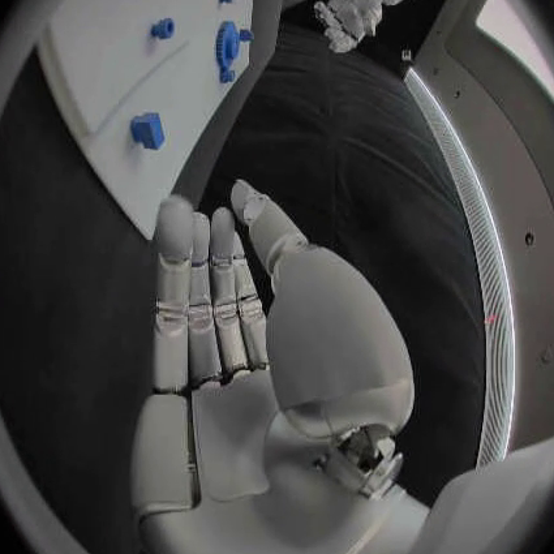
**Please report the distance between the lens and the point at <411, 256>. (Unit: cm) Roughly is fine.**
69

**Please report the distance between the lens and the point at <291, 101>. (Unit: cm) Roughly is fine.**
83

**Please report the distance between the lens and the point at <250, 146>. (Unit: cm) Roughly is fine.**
71

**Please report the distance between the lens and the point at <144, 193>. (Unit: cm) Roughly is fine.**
13

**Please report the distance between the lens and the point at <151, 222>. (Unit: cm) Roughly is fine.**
16

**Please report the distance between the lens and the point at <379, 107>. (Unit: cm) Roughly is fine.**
96

